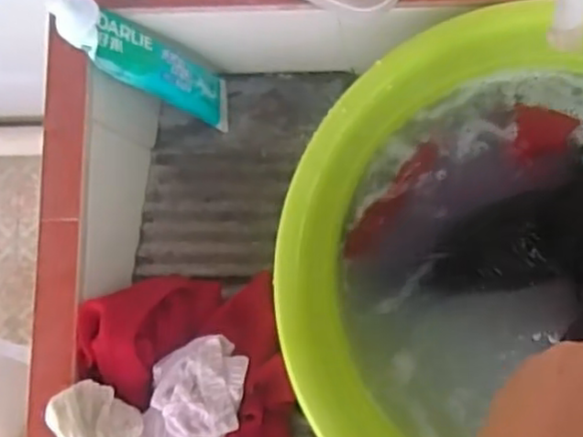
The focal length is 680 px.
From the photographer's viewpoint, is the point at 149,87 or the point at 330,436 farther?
the point at 149,87

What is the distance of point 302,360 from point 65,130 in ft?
0.857

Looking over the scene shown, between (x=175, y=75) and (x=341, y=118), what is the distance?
17.8 cm

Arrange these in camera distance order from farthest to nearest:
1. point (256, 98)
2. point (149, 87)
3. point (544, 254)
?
point (256, 98) > point (149, 87) > point (544, 254)

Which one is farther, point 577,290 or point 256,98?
point 256,98

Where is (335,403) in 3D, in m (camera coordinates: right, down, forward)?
(0.034, 0.140, 0.515)

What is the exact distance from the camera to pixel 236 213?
645 mm

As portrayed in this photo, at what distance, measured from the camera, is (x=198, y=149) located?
0.686m

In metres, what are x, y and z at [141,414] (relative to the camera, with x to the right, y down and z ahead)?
(-0.107, 0.144, 0.527)

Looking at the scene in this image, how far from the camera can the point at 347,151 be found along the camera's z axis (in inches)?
21.47

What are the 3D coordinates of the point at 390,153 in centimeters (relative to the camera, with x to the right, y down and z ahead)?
(8.8, -5.7, 59.1)

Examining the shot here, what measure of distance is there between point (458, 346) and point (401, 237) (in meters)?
0.105

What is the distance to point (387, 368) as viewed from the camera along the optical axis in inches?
22.40

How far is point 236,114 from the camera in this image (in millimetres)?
695

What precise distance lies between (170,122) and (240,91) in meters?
0.075

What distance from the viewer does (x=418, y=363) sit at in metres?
0.565

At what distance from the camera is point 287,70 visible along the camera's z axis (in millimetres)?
680

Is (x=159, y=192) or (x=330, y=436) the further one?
(x=159, y=192)

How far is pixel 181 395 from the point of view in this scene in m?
0.519

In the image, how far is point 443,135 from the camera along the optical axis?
0.579 m

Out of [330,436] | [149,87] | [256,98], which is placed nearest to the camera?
[330,436]

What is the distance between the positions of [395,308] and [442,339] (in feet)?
0.156

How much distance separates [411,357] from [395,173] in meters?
0.158
